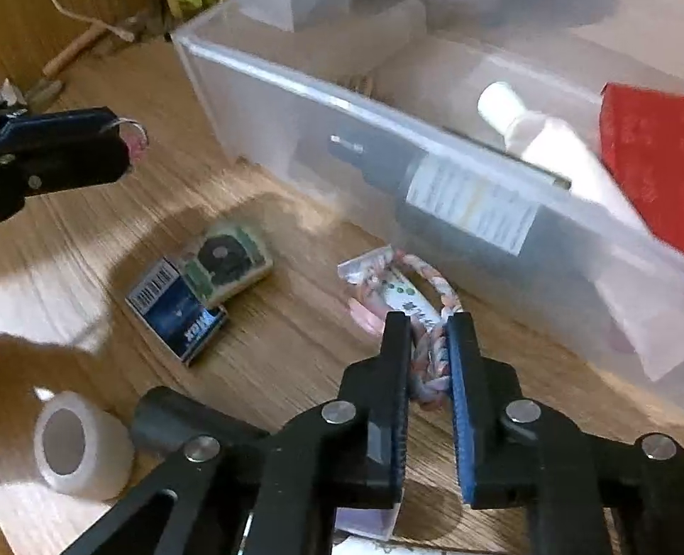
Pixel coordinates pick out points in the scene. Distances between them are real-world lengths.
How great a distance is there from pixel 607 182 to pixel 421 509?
0.448ft

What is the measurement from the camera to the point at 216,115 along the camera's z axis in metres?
0.194

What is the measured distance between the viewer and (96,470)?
12.8 cm

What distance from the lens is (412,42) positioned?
0.248m

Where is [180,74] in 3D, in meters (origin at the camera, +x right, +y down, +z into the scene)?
(-0.126, -0.144, 0.286)

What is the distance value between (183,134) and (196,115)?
0.68 inches

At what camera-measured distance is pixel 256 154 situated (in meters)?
0.201

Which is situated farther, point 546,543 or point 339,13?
point 339,13

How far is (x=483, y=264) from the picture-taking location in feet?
0.440

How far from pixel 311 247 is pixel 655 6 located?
0.651 feet

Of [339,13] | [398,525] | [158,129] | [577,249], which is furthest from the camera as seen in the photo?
[158,129]

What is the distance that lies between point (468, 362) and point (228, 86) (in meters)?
0.134

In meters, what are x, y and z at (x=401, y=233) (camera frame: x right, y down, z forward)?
(0.022, -0.016, 0.160)

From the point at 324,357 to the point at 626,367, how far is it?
10.6 centimetres

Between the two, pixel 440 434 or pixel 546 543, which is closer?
pixel 546 543

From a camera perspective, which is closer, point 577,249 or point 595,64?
point 577,249

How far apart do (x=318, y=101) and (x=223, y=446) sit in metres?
0.095

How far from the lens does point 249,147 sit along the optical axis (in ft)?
0.658

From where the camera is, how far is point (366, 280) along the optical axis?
0.484 ft

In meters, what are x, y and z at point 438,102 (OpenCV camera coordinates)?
(0.050, -0.093, 0.216)

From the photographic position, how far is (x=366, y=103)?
0.366 ft

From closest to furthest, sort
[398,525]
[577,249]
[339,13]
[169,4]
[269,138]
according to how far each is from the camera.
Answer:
[577,249]
[398,525]
[269,138]
[339,13]
[169,4]

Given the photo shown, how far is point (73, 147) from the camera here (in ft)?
0.427
